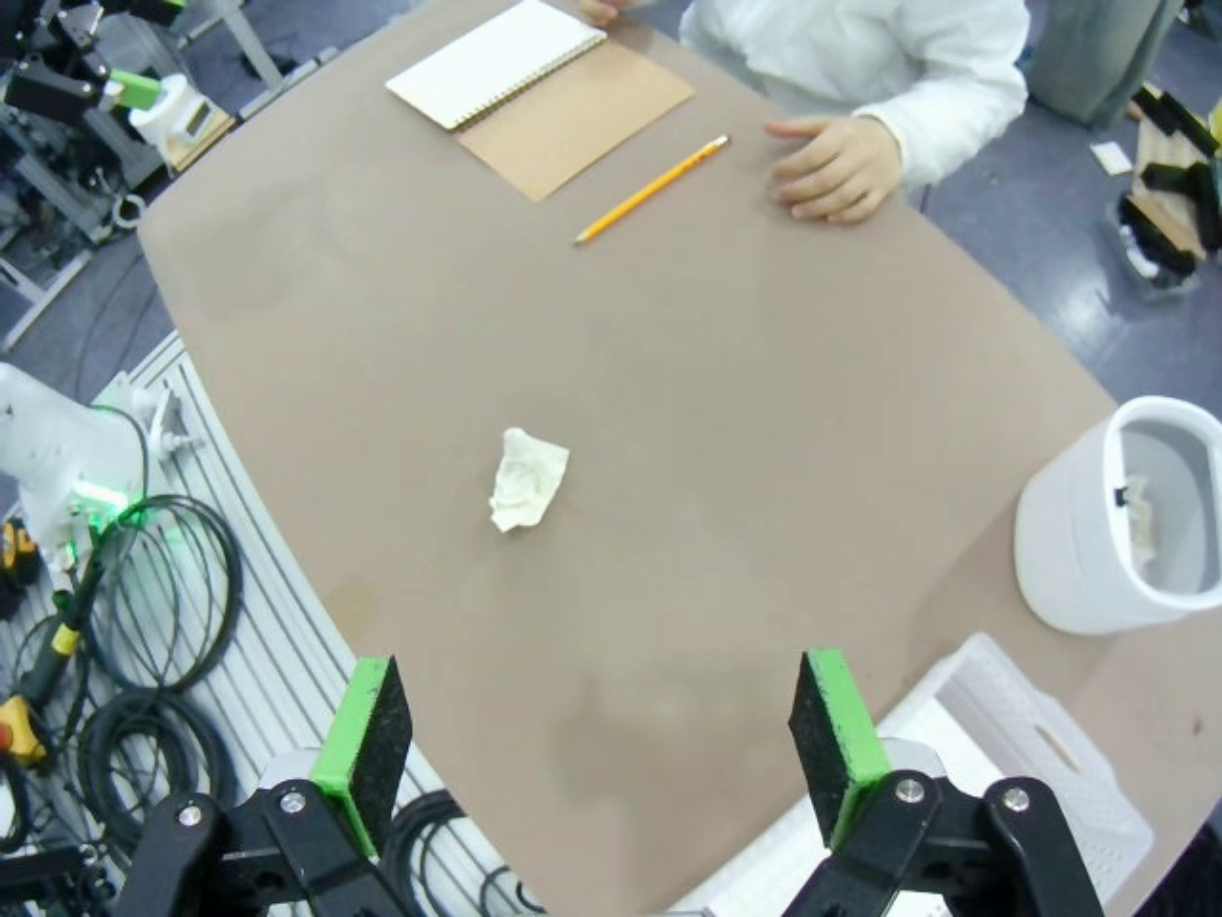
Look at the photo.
Q: How wide is the small white scrap at (x=531, y=463), so I know how far to open the claw?
A: 1.8 in
Q: how long the small white scrap at (x=531, y=463) is?
A: 2.5 in
Q: Does the spiral notebook at (x=464, y=81) or the small white scrap at (x=531, y=463) sit farther from the camera?
A: The spiral notebook
Q: For this image, determine the depth of the yellow pencil.
A: 22.8 in
